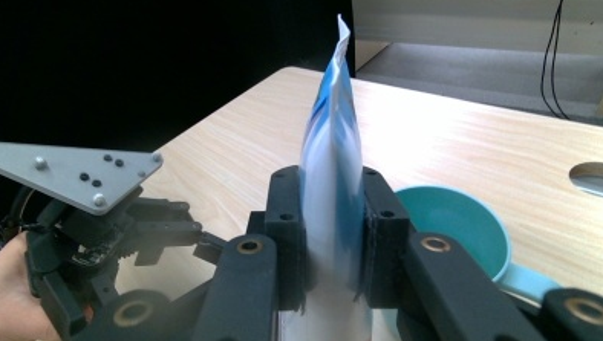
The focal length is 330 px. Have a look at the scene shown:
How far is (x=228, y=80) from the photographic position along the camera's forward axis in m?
1.324

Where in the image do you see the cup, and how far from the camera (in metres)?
[459,222], 0.239 metres

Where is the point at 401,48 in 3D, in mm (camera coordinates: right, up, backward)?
(635, 778, -2129)

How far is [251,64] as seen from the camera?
4.583 feet

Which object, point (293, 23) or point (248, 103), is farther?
point (293, 23)

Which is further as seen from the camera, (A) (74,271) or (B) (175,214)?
(B) (175,214)

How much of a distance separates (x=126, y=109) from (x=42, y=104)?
0.737 ft

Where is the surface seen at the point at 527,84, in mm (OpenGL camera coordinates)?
(1029, 391, -1537)

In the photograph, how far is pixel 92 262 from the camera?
19.5 centimetres

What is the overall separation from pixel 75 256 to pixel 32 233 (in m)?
0.028

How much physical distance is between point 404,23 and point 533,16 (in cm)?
50.9

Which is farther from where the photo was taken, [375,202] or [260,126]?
[260,126]

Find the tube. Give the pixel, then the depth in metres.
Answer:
(332,142), 0.078 metres

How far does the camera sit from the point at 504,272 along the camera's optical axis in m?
0.182

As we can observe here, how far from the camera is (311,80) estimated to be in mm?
639

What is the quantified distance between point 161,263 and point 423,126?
37.5cm

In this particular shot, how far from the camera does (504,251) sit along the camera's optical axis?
0.195 metres

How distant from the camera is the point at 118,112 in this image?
1.045 metres

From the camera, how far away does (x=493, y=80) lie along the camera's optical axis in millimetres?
1632
